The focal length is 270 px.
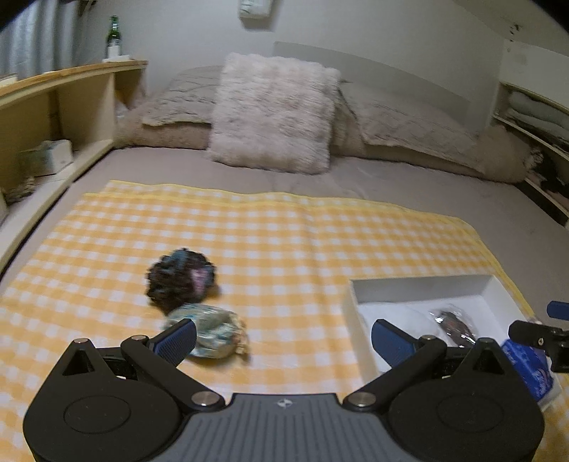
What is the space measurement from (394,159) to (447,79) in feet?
2.532

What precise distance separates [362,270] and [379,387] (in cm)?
39.2

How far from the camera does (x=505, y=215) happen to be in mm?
745

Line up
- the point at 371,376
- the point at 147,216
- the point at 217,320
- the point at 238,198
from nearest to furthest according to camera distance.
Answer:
the point at 371,376 → the point at 217,320 → the point at 147,216 → the point at 238,198

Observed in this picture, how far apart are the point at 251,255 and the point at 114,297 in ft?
0.754

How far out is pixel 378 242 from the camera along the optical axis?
1.667 feet

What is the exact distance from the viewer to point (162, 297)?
29.9 centimetres

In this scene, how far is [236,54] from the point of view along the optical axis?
64.0cm

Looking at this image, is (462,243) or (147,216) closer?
(147,216)

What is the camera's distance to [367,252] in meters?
0.479

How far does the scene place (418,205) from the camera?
673 mm

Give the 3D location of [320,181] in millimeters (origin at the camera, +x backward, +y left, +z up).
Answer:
(-694, -101, 212)

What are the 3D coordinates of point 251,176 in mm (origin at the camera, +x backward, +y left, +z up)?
(-676, 85, 219)

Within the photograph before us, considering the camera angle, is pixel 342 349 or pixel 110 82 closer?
pixel 342 349

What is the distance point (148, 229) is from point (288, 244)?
10.25 inches

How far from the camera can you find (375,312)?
0.364m

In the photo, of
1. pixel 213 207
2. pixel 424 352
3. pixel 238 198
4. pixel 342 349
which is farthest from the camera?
pixel 238 198

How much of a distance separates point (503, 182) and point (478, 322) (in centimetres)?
119.4

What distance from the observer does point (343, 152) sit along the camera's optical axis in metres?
0.884

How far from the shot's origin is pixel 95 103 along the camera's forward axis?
0.617 m

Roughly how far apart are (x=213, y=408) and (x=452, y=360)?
0.083m

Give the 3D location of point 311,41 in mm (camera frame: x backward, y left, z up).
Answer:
(-872, -121, 963)

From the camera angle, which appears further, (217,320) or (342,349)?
(342,349)
